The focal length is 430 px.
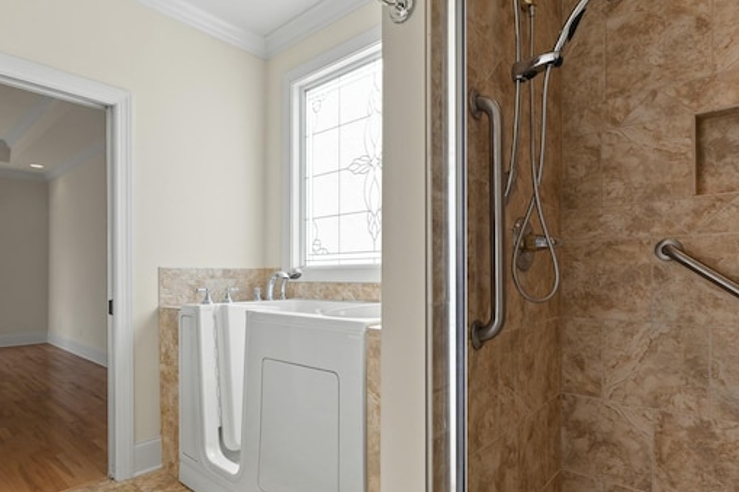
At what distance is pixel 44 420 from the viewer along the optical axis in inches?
109

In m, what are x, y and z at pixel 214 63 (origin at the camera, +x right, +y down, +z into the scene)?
(-0.95, -1.11, 2.61)

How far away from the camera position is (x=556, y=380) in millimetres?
1585

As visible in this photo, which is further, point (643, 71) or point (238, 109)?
point (238, 109)

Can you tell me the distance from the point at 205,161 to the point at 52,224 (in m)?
4.62

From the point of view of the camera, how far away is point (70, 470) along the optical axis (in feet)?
6.71

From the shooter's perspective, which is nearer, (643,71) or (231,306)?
(643,71)

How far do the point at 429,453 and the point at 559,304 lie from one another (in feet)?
3.04

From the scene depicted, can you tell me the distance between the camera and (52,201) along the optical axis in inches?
224

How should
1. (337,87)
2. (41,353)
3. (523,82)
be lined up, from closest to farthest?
(523,82), (337,87), (41,353)

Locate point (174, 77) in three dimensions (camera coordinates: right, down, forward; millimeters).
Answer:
(-1099, -945, 2394)

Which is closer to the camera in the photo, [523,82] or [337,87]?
[523,82]

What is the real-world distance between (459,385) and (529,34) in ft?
3.31

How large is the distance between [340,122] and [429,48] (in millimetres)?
1692

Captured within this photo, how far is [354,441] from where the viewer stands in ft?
4.20

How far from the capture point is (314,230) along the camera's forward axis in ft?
8.73

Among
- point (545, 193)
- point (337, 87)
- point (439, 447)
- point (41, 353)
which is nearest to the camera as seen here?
point (439, 447)

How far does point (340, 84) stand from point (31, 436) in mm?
2855

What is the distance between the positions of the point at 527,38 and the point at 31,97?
12.9 feet

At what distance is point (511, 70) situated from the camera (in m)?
1.22

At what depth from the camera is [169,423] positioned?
2088 mm

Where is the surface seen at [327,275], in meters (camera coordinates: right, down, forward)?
(-0.25, 0.17, 2.52)

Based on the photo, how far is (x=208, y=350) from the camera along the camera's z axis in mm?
1890
